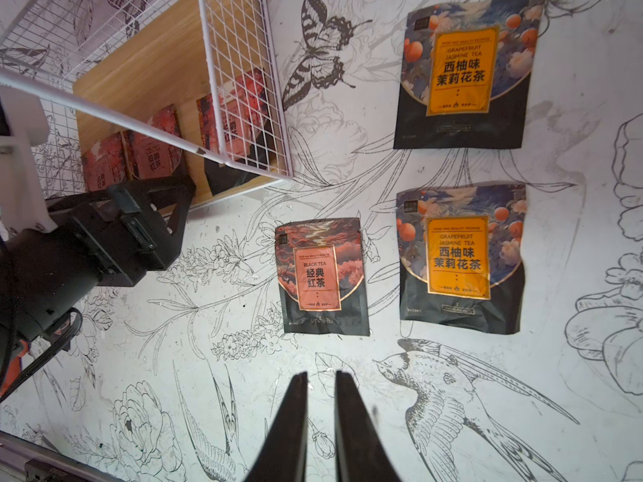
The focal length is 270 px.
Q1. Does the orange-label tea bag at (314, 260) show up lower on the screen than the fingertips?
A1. No.

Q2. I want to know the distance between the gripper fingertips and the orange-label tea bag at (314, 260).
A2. Measured at the fingertips, my distance to the orange-label tea bag at (314, 260) is 13.7 centimeters.

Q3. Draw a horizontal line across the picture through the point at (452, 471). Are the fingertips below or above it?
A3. In the picture, the fingertips are above the point at (452, 471).

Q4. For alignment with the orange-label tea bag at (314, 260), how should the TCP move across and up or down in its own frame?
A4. In the gripper's own frame, pointing the fingers straight at the orange-label tea bag at (314, 260) calls for a shift of 0.6 centimeters to the left and 3.1 centimeters down.

